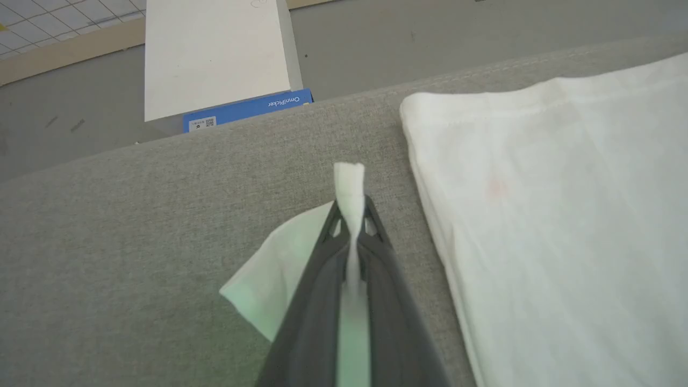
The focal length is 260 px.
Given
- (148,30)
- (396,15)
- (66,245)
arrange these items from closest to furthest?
(66,245) < (148,30) < (396,15)

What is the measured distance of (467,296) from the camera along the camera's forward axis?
102 mm

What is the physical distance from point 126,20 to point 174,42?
0.913ft

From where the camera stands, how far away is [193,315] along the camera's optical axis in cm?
11.1

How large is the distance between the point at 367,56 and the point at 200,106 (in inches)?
13.75

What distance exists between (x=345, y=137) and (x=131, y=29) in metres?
0.739

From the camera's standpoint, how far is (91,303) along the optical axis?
0.117 m

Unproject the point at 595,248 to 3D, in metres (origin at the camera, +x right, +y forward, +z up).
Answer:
(0.103, 0.102, -0.026)

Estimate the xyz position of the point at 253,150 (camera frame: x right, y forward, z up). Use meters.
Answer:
(-0.045, 0.135, 0.018)

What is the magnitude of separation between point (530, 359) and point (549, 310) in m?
0.019

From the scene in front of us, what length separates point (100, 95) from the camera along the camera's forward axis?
591 mm

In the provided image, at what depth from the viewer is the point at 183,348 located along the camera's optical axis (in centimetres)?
10.8

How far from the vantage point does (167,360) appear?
107 millimetres

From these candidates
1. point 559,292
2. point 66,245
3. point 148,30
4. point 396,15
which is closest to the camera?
point 559,292

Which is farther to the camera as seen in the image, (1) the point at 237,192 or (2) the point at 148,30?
(2) the point at 148,30

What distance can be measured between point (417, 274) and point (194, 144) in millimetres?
131

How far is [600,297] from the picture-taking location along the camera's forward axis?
9.7cm

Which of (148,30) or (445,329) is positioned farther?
(148,30)

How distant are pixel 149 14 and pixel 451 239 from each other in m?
0.600

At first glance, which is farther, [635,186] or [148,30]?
[148,30]

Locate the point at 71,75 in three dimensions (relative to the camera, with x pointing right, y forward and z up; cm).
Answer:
(-66.0, 61.0, 26.6)

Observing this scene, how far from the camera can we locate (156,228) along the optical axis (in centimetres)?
12.3

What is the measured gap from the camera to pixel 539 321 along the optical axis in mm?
96
